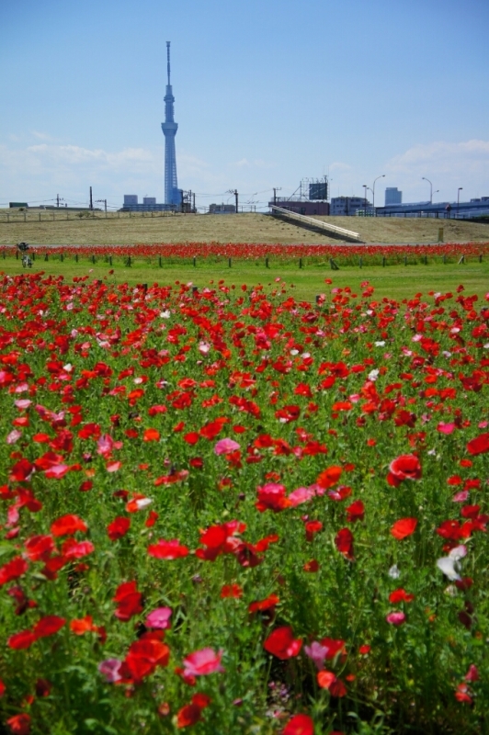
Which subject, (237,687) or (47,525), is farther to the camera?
(47,525)

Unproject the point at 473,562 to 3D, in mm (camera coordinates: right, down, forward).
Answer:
(953, 811, 3127)

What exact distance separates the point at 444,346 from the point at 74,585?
5.67m

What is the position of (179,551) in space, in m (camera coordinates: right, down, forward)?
(-0.18, 0.52, 2.13)

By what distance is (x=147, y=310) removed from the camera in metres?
9.05

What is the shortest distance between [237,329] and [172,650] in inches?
198

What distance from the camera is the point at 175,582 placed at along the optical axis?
3191 mm

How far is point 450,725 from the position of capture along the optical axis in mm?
2611

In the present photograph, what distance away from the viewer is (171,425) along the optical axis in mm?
4973

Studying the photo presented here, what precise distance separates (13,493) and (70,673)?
0.82 m

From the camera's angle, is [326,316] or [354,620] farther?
[326,316]

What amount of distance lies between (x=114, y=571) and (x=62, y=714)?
554mm

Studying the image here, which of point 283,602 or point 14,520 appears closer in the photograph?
point 14,520

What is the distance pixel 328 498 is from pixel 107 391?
1765 millimetres

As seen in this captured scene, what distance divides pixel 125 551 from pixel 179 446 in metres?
1.09

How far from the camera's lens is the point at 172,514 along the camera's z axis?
3.62m

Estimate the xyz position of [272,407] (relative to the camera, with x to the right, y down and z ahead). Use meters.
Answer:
(0.21, 0.30, 5.68)

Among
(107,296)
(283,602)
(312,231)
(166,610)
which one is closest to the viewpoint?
(166,610)

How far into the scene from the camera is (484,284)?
18.9 m

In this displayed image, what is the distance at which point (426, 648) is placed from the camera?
2.60m

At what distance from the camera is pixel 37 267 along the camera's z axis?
86.2ft

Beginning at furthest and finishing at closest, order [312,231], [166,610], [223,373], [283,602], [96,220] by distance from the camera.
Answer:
[96,220]
[312,231]
[223,373]
[283,602]
[166,610]

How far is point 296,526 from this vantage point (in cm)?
336
